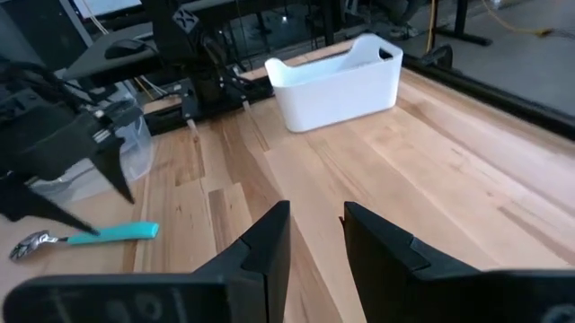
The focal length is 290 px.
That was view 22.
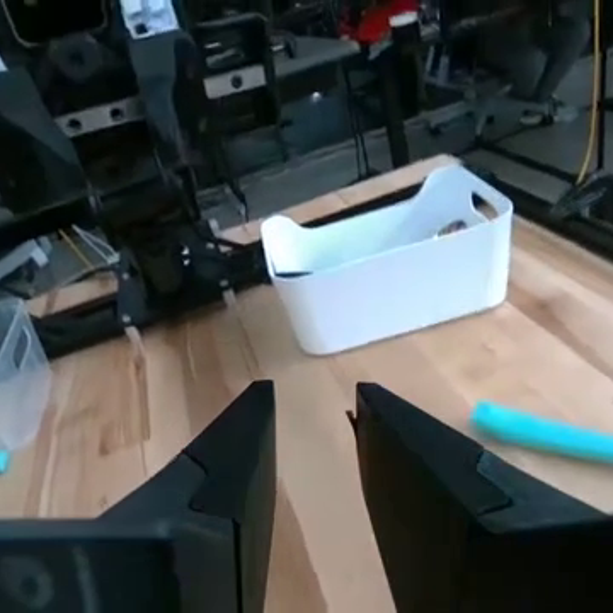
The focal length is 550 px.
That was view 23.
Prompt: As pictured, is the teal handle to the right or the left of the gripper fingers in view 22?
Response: left

